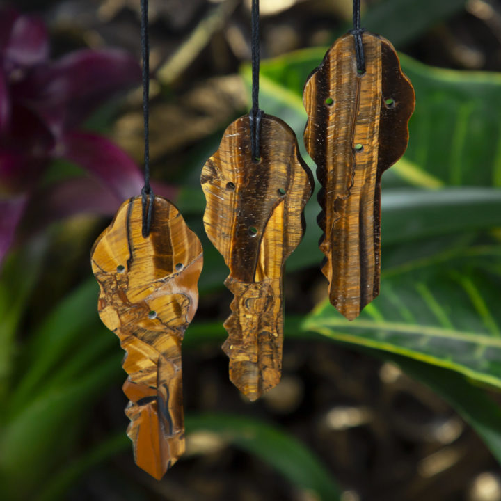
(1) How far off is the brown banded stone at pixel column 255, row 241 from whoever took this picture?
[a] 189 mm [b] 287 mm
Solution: a
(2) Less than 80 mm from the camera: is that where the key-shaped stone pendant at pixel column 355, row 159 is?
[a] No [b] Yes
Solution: a
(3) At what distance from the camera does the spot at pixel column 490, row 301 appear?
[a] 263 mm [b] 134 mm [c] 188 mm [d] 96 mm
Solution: a
